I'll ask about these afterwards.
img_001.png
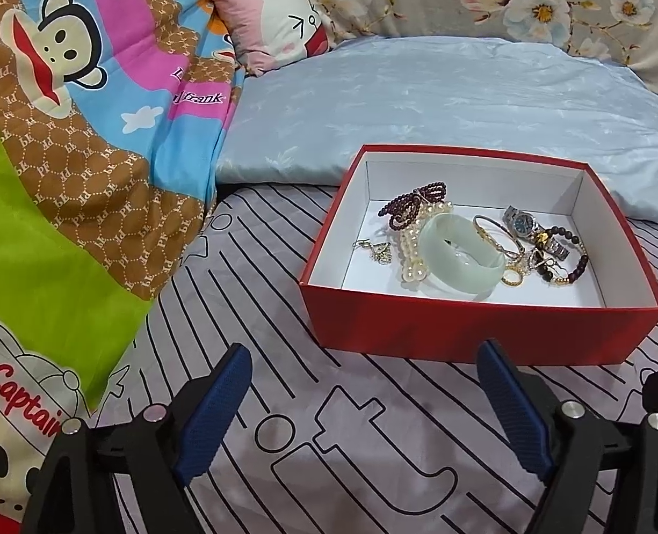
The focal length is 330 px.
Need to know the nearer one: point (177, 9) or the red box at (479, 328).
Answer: red box at (479, 328)
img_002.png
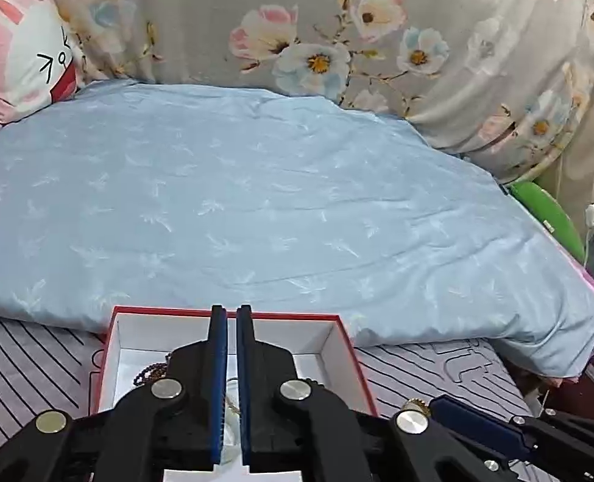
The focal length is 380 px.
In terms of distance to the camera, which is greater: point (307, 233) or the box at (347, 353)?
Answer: point (307, 233)
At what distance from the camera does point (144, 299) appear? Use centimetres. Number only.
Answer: 37.0
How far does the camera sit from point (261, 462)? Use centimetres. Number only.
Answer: 6.9
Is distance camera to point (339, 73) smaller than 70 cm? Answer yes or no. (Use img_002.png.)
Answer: no
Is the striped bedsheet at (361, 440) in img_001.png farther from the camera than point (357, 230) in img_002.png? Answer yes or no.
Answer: no
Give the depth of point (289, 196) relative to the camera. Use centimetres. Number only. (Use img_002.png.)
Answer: 63.2
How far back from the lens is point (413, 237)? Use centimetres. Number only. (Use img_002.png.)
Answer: 63.1
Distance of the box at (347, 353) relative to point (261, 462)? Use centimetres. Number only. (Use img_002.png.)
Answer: 30.2
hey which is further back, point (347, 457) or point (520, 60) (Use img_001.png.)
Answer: point (520, 60)
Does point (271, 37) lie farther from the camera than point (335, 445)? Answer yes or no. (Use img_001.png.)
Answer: yes
